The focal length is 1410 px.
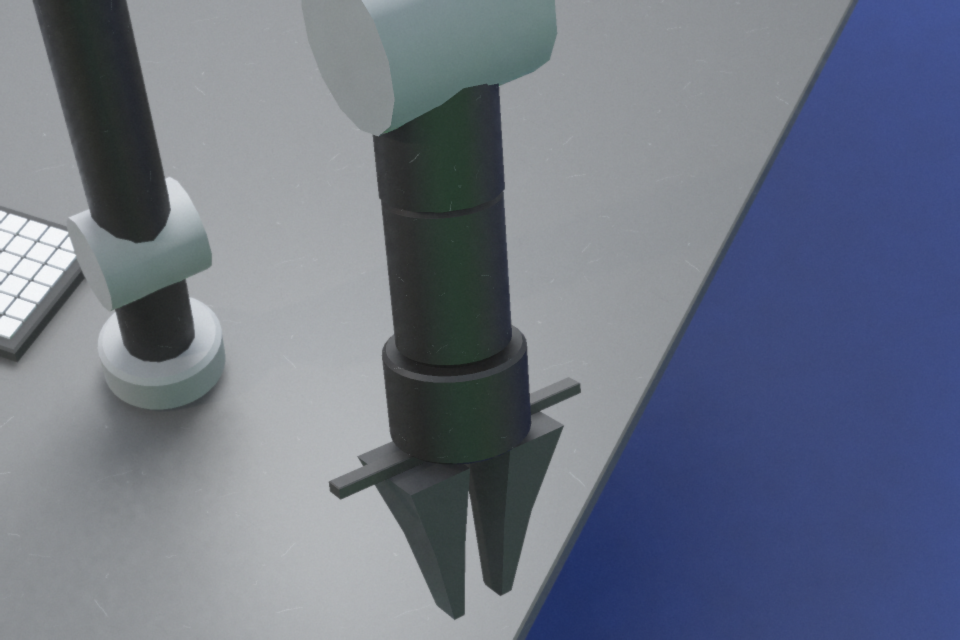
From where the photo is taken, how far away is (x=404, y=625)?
0.914m

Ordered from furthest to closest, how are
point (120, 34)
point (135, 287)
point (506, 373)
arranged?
point (135, 287), point (120, 34), point (506, 373)

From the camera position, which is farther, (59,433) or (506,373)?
(59,433)

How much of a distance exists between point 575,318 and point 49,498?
0.412 meters

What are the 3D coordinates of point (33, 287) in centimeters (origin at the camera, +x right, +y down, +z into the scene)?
(-34.2, -2.5, 107.9)

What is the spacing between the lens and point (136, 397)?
101.3cm

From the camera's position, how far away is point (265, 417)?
102.4cm

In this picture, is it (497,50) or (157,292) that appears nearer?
(497,50)

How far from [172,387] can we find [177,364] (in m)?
0.017

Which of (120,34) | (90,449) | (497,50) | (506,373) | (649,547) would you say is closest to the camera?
(497,50)

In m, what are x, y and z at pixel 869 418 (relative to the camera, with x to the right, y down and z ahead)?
(0.581, 0.147, 2.100)

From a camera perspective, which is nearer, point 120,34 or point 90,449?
point 120,34

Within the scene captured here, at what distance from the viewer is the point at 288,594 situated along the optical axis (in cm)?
92.7

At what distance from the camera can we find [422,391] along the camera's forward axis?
23.04 inches

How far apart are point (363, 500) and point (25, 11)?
654 millimetres

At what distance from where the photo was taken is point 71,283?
1090 millimetres

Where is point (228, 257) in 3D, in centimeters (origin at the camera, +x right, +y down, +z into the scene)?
(-20.2, -5.0, 113.0)

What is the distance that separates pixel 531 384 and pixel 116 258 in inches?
12.56

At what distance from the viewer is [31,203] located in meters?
1.164

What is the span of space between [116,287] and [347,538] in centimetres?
22.8

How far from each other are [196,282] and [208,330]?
9.1 centimetres

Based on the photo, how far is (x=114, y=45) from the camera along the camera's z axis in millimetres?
824

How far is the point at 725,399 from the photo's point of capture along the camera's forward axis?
2116 millimetres
